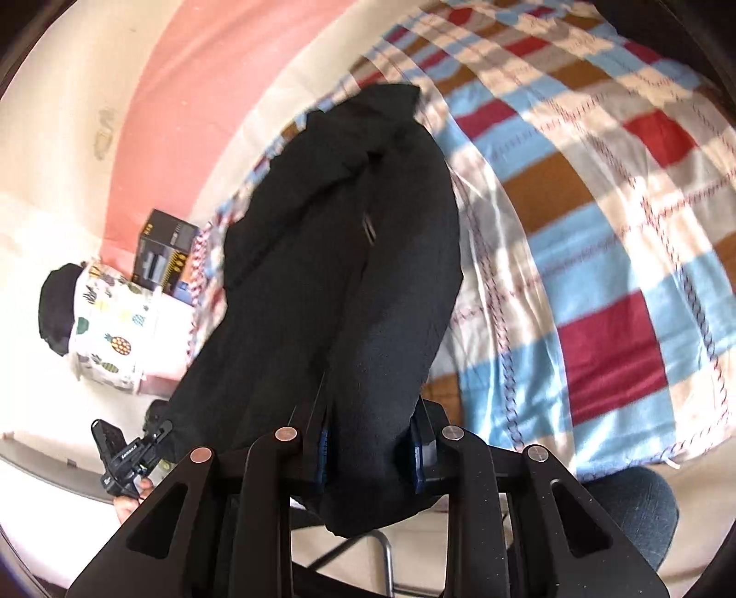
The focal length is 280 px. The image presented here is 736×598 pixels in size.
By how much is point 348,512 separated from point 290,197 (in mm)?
431

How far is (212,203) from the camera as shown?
1012 millimetres

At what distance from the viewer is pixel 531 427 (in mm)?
145

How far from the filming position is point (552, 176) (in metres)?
0.188

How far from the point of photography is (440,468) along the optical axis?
0.068 metres

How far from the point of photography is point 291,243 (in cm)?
41.2

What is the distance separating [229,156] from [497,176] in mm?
977

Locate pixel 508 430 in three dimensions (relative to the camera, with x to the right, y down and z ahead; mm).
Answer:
(92, 78, 153)

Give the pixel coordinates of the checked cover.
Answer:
[598, 193]

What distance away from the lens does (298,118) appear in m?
0.729

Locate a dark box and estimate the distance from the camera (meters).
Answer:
[163,253], 0.995 meters

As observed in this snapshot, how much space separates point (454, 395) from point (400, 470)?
11.8cm

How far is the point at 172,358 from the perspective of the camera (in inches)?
35.25

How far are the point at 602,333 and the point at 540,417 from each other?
0.223ft

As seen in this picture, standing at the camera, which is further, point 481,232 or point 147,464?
point 147,464

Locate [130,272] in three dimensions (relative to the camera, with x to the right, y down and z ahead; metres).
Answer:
(-1.265, -0.196, 1.121)

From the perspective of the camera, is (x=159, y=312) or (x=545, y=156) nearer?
(x=545, y=156)

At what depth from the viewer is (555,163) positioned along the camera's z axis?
187 millimetres

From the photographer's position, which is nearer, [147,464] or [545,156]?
[545,156]

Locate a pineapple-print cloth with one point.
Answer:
[115,331]
